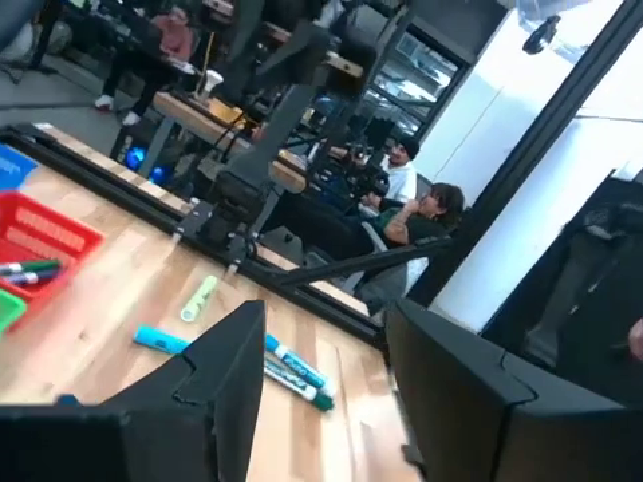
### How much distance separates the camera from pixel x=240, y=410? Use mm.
75 millimetres

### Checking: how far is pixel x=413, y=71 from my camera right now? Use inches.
154.1 inches

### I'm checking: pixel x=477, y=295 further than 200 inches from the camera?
No

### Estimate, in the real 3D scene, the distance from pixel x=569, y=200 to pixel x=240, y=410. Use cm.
378.3 centimetres

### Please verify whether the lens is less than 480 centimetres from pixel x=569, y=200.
Yes

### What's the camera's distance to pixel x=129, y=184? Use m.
0.750 metres

